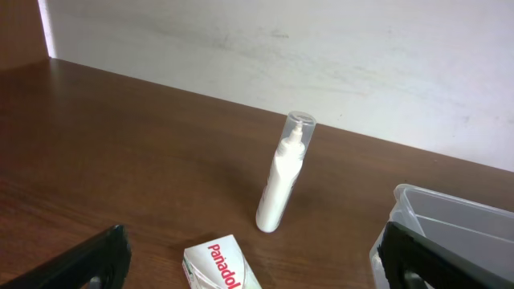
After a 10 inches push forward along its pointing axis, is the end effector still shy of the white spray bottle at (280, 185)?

no

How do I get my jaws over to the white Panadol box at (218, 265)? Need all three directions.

left 1.4 inches; down 4.9 inches; forward 3.5 inches

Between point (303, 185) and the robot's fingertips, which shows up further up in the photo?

point (303, 185)

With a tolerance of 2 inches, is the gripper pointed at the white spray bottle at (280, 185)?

no

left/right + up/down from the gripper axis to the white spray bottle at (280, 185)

right 0.9 inches; down 3.3 inches

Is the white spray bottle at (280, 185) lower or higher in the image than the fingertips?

higher

